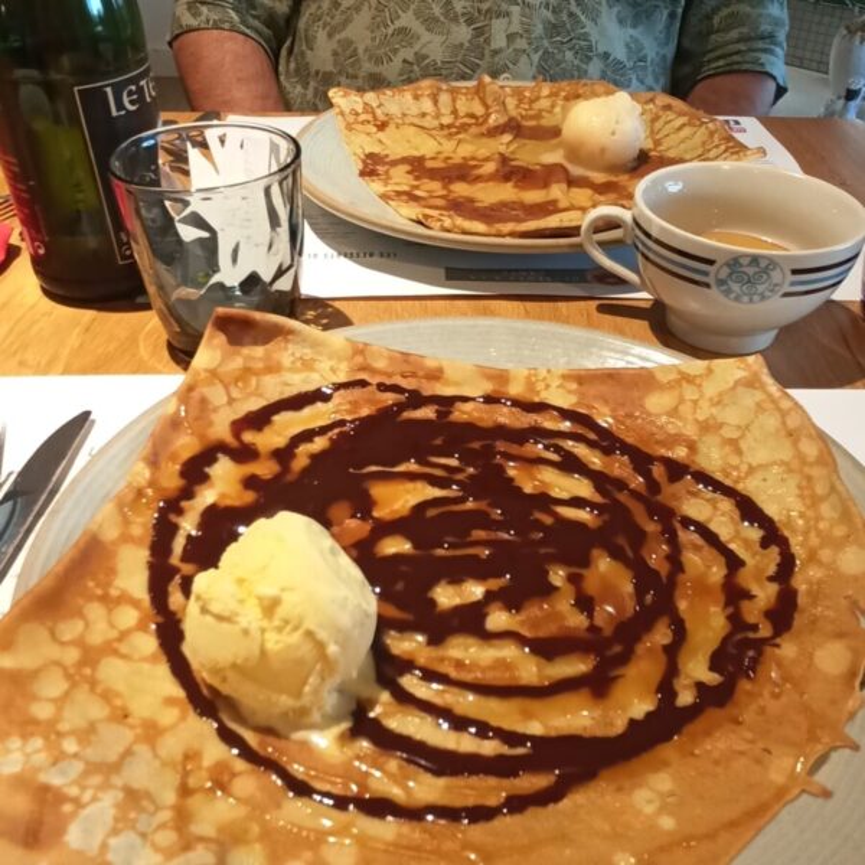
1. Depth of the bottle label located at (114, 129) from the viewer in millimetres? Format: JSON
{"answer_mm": 604}
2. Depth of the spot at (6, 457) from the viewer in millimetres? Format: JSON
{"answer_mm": 539}
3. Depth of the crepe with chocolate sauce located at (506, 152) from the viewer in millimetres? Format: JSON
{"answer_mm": 799}
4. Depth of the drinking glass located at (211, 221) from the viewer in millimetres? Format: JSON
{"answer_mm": 593}
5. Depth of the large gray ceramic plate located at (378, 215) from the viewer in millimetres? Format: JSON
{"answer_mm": 691}
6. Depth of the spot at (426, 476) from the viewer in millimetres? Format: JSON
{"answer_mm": 530}
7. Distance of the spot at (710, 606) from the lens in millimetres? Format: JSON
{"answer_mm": 489}
